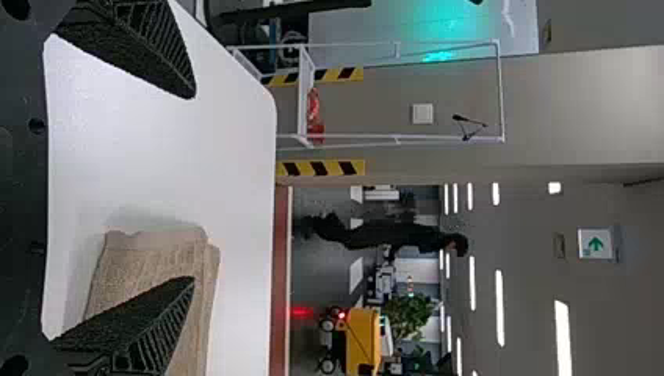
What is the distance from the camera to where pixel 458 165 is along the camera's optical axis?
2051 mm

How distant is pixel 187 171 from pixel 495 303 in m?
7.10

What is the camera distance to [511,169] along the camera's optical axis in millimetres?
2142

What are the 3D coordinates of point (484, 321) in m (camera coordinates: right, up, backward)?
(3.228, -2.866, -7.129)

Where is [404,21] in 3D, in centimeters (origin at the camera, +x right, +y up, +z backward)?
(49.6, 113.0, -230.4)

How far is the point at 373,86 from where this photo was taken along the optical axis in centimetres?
222.5

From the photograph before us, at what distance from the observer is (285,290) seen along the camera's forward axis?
3.15m

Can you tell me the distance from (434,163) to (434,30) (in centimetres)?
92.0

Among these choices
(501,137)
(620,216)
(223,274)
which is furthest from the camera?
(620,216)

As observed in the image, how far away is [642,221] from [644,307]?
61.1cm

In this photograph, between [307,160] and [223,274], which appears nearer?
[223,274]

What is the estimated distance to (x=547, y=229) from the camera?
157.59 inches

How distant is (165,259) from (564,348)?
4438 mm

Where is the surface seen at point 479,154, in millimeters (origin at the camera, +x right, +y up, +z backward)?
(888, 194, -2030)

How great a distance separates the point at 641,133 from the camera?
6.076ft

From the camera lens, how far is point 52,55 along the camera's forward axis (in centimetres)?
23.2

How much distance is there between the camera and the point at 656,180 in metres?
2.25

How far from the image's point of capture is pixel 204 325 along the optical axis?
0.38m

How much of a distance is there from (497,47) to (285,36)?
4.492 ft

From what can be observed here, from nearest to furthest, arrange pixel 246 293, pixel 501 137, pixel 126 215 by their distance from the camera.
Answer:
pixel 126 215 < pixel 246 293 < pixel 501 137

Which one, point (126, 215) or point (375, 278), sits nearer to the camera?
point (126, 215)

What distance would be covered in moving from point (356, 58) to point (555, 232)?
122.78 inches
